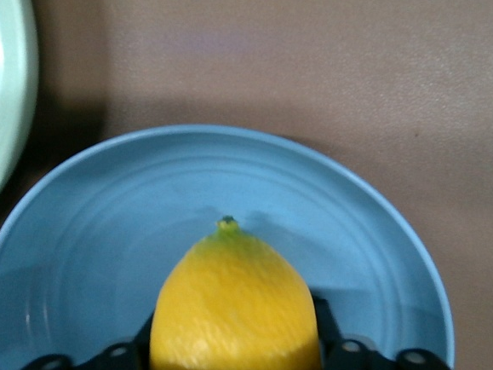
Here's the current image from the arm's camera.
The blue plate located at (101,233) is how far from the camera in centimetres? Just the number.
14.0

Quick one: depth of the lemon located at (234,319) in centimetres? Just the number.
10.1

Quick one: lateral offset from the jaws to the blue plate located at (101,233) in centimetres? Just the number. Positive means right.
-5.9

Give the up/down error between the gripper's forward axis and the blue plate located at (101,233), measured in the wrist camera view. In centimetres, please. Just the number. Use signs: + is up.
4.4

